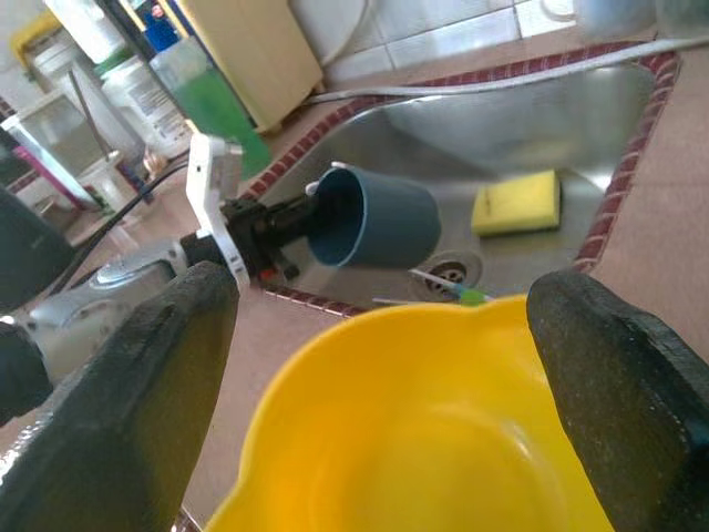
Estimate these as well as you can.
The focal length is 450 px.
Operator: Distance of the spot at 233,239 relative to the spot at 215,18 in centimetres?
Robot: Approximately 38.4 cm.
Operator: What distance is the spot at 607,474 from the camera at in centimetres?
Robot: Approximately 7.4 cm.
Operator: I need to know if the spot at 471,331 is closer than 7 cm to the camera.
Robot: Nope.
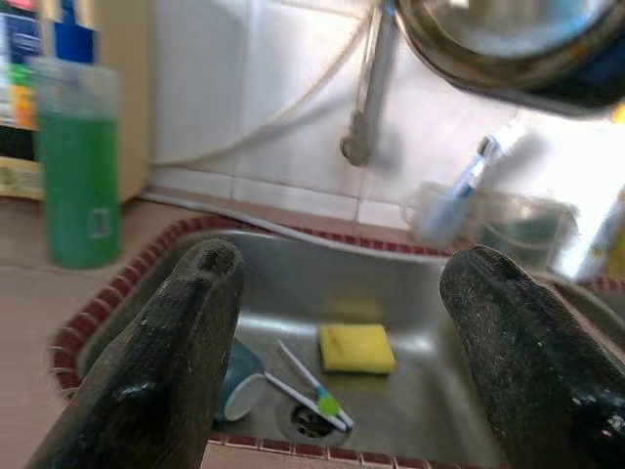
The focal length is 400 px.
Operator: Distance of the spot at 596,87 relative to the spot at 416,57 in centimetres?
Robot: Approximately 22.9 cm.
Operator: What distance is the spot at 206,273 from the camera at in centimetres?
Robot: Approximately 8.1 cm.
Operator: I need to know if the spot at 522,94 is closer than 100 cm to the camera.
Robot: Yep.
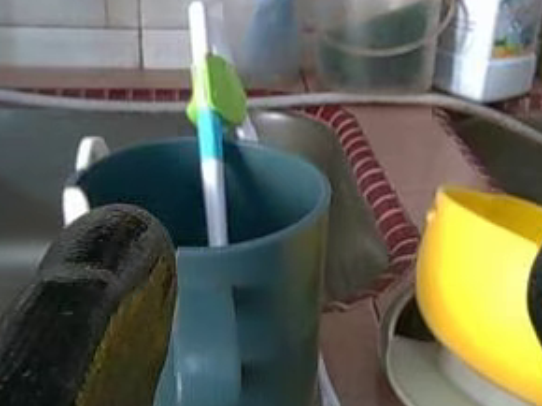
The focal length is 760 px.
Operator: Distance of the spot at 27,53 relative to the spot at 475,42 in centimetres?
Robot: Approximately 39.7 cm.
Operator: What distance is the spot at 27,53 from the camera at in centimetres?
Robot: Approximately 68.8 cm.
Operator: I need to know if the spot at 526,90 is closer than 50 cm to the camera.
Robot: Nope.
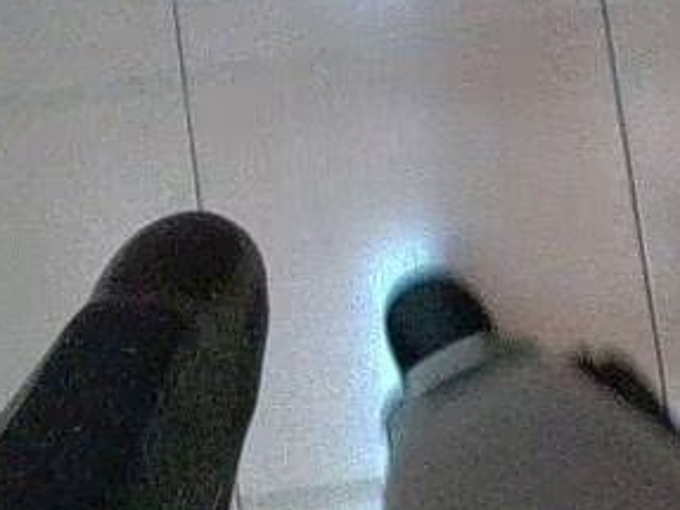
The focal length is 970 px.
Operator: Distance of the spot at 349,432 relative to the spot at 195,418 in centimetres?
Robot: Approximately 57.3 cm.
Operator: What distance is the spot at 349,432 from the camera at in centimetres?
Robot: Approximately 64.3 cm.
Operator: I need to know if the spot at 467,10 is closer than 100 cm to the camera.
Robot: Yep.
